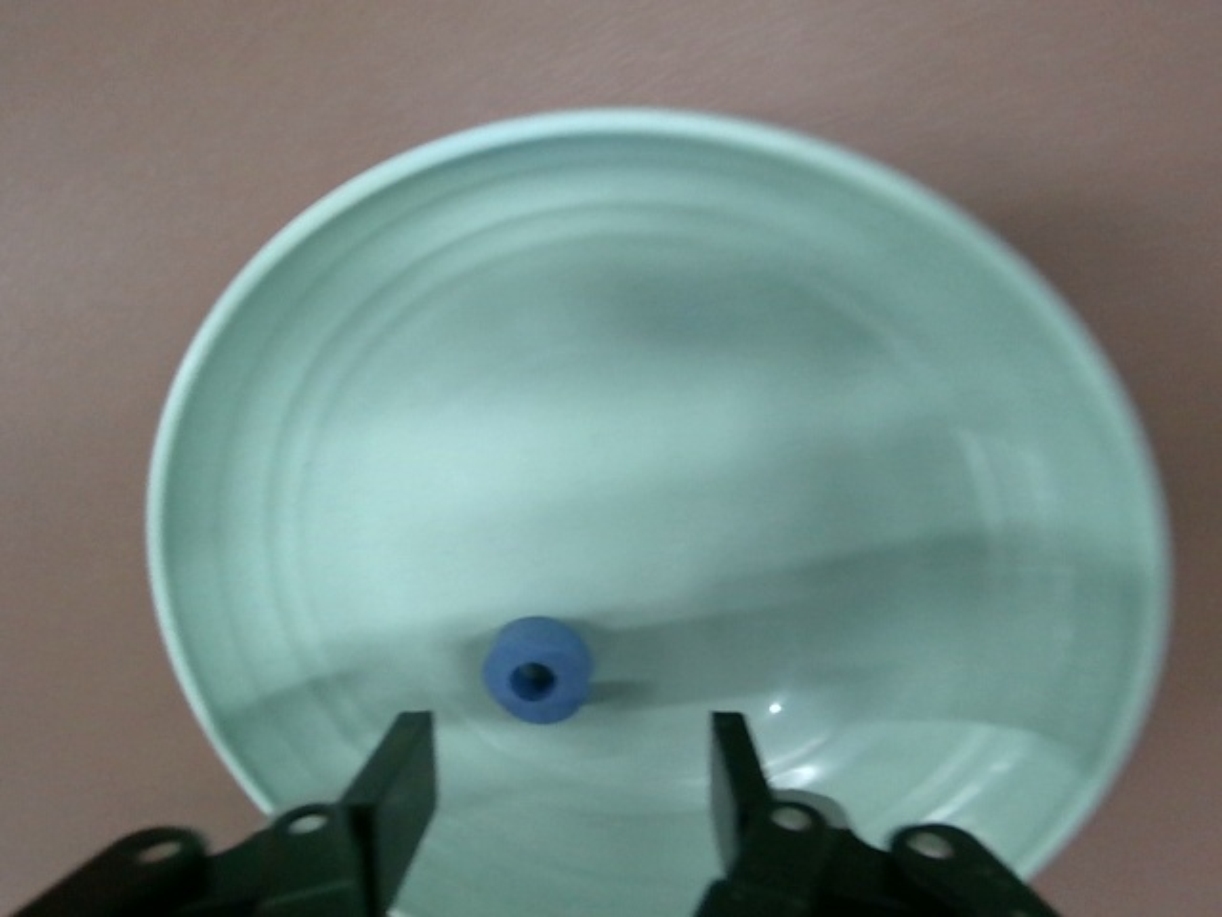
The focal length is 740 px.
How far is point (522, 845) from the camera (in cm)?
18.7
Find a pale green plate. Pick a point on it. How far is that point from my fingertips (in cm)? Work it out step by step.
Where the fingertips would meet: pixel (570, 746), depth ≈ 16.4 cm
Pale green plate: pixel (684, 386), depth ≈ 14.8 cm
Ahead = object depth - fingertip depth = 14.8 - 16.4 = -1.6 cm
Right of the fingertips ≈ 2.4 cm
Down from the fingertips ≈ -7.8 cm
Straight-line distance = √(ahead² + right² + down²) = √((-1.6)² + 2.4² + (-7.8)²) = 8.3 cm
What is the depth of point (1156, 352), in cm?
13.9
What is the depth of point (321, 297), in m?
0.139
